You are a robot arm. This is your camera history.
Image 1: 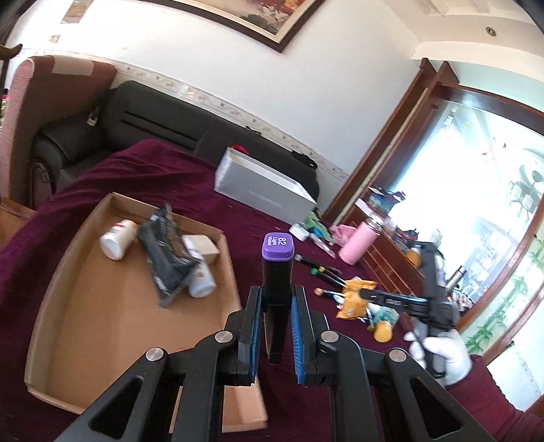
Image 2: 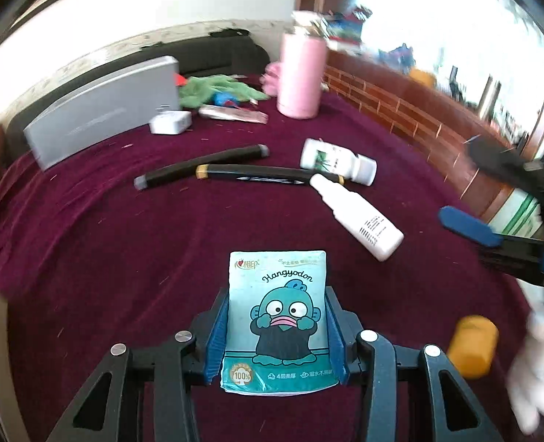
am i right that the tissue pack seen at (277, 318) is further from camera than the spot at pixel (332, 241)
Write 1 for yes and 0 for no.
0
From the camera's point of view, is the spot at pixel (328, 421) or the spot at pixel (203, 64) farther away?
spot at pixel (203, 64)
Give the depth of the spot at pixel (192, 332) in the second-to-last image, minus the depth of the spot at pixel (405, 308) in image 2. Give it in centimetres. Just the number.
7
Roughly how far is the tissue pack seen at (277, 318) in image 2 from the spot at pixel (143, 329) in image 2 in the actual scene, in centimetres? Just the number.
10
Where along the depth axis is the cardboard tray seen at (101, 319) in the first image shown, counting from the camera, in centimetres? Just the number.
16
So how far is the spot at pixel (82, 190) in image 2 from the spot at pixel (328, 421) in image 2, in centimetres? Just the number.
34
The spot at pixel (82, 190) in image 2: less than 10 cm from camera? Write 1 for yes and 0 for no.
0
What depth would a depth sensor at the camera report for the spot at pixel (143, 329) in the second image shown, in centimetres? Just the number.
12
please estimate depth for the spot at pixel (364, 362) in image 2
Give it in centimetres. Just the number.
7
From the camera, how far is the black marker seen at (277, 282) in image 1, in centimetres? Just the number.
10
